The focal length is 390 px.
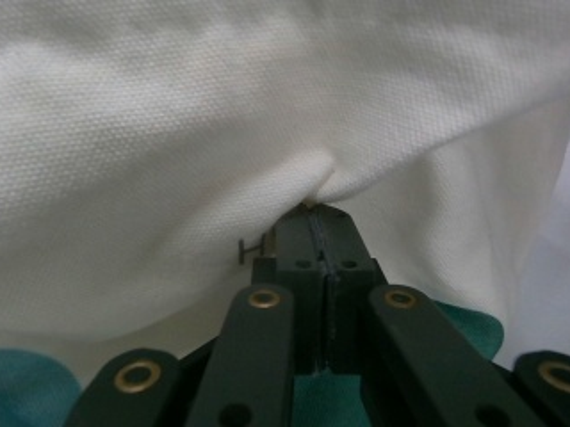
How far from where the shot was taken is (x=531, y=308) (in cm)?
20.6

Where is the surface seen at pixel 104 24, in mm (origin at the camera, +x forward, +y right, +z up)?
(71, -34, 36)

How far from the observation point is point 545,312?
206mm

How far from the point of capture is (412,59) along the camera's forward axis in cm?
8.8

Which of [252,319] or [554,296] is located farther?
[554,296]

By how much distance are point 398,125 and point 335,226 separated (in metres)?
0.028

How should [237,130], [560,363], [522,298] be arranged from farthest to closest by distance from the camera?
[522,298], [237,130], [560,363]

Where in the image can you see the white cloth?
[162,134]

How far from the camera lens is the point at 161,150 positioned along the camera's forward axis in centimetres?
8.0

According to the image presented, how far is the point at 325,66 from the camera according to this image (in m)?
0.089

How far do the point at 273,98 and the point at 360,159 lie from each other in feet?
0.087

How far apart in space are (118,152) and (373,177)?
0.059 meters

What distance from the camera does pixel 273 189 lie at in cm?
9.5

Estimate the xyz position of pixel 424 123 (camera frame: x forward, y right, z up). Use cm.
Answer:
(9.1, 3.3, 2.1)

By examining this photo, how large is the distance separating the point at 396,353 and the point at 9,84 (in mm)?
83

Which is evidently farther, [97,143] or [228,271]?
[228,271]

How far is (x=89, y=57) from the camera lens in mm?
72

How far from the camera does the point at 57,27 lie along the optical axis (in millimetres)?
70
